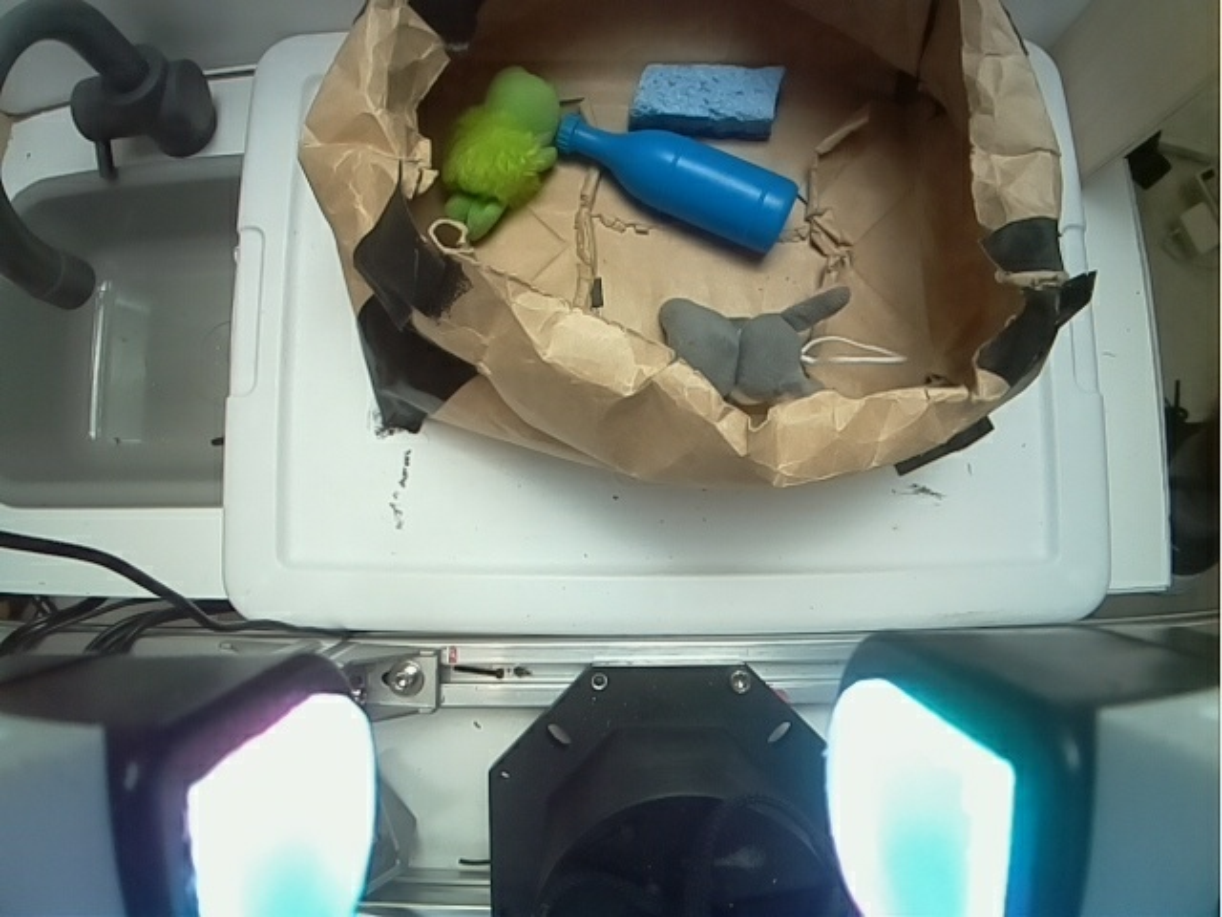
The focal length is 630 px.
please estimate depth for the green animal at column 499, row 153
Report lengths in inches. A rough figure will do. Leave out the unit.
11
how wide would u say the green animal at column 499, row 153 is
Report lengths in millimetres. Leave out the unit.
46
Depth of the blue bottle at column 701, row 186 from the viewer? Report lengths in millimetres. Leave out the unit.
281
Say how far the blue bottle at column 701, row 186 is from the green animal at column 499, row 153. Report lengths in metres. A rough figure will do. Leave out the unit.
0.09
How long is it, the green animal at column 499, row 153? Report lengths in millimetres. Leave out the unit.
74
